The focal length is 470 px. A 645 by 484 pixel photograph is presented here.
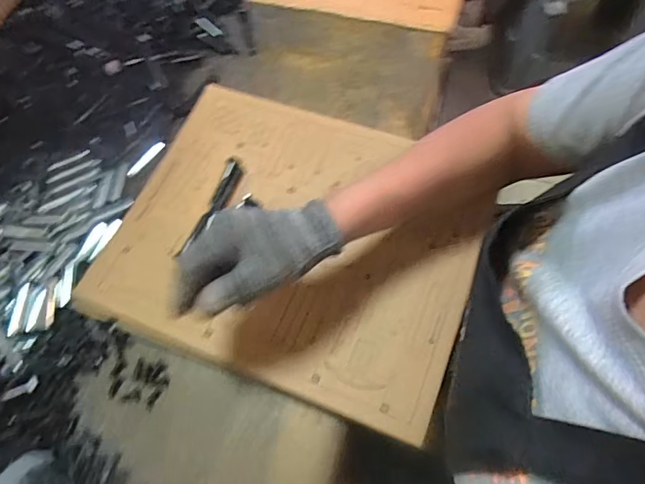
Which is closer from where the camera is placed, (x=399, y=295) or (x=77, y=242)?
(x=399, y=295)

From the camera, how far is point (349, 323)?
0.446 m

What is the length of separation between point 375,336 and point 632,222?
25.4 centimetres

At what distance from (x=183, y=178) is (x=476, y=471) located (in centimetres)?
40.9

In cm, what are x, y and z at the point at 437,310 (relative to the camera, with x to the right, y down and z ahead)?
(10.9, 6.5, 43.7)

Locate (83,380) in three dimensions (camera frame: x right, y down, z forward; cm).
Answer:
(-23.0, 13.4, 45.8)

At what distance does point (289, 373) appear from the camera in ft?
1.397

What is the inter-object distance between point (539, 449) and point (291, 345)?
0.815ft

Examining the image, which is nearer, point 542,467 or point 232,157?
point 542,467

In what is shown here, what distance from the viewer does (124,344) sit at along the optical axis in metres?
0.472

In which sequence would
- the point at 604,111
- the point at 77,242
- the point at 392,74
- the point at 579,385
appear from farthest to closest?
the point at 392,74 > the point at 77,242 > the point at 604,111 > the point at 579,385

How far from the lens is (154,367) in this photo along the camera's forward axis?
0.461 m

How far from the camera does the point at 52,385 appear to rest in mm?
452

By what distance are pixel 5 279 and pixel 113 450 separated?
20.7cm

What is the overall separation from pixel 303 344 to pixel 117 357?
18.8 cm

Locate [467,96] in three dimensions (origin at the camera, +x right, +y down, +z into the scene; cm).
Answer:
(37.5, -37.6, 118.7)

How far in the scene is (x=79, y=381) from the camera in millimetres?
458

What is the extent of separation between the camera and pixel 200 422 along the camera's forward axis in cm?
43.8

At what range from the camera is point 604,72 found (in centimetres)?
29.5

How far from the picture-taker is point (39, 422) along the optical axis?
0.433m

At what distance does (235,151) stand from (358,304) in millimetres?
222

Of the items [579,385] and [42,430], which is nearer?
[579,385]

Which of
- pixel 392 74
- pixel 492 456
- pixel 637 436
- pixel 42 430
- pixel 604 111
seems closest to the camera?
pixel 637 436
